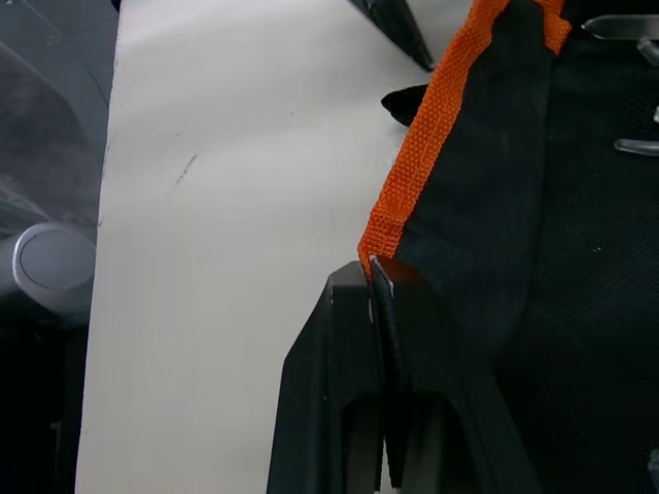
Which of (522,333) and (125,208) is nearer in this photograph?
(522,333)

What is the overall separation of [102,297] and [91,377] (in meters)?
0.031

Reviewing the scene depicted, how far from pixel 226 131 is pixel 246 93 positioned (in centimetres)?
2.3

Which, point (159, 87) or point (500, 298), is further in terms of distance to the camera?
point (159, 87)

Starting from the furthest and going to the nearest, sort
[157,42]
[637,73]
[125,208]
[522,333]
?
1. [157,42]
2. [125,208]
3. [637,73]
4. [522,333]

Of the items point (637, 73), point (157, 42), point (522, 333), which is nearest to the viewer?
point (522, 333)

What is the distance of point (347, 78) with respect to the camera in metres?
0.179

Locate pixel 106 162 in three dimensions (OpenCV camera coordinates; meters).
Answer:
(-0.108, -0.039, 0.194)

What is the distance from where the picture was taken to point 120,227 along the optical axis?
17.3cm

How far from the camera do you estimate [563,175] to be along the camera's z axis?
12.6 cm

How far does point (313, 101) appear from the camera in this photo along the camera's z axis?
0.178m

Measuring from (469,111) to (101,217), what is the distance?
157 millimetres

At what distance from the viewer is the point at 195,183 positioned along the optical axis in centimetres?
17.4

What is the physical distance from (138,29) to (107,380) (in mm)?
204

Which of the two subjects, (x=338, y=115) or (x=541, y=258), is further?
(x=338, y=115)

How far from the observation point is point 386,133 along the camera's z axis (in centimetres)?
16.1

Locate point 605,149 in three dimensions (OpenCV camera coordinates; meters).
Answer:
(0.088, -0.030, 0.128)

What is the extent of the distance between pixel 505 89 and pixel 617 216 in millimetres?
51

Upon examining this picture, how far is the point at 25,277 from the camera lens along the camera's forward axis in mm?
295

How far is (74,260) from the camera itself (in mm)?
325

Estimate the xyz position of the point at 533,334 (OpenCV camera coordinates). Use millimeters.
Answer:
(55, 25, 108)

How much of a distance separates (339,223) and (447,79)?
60mm

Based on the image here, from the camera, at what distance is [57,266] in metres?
0.313
